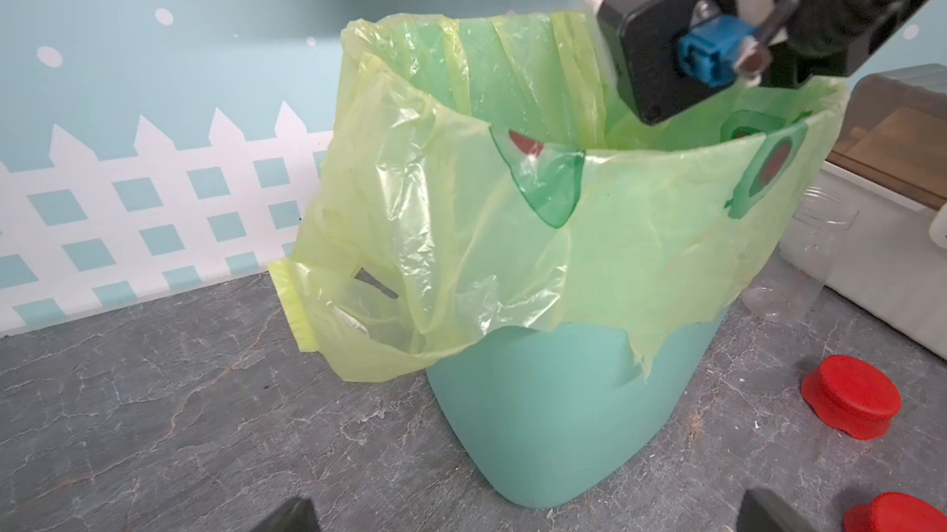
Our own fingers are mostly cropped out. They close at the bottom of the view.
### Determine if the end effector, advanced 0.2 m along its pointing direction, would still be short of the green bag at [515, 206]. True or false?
false

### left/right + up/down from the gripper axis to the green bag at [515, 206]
left 0.002 m; up 0.051 m

